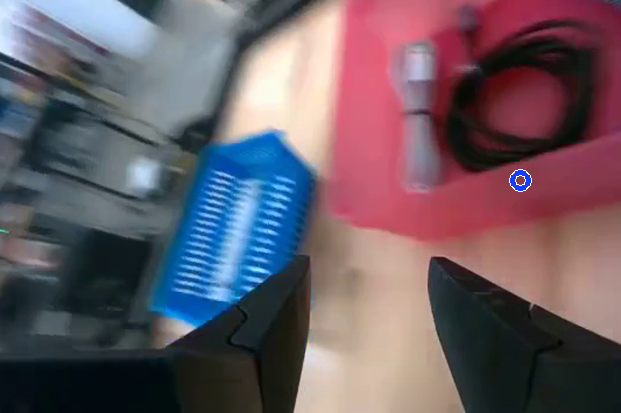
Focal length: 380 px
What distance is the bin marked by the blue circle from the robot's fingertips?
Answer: 2.9 inches.
